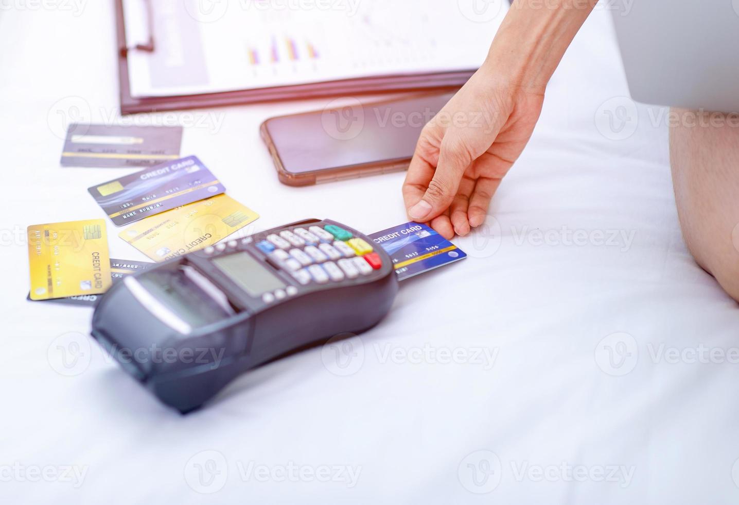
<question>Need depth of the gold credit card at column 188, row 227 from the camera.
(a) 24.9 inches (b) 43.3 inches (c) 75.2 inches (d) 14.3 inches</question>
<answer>a</answer>
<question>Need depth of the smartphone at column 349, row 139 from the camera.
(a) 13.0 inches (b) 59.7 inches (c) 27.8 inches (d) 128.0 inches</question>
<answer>c</answer>
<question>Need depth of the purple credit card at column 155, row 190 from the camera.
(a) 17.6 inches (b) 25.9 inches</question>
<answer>b</answer>
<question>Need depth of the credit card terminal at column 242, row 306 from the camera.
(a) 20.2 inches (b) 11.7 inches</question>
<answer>a</answer>
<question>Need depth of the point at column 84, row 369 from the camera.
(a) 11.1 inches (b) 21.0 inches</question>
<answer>b</answer>
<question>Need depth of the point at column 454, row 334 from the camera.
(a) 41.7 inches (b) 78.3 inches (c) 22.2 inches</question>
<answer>c</answer>
